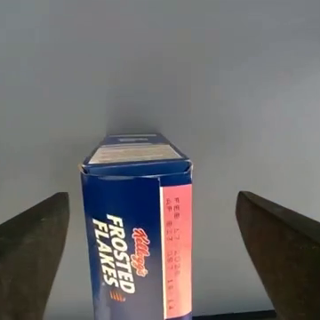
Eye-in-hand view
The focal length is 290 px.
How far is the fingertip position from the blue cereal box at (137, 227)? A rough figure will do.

It measures 1 centimeter.

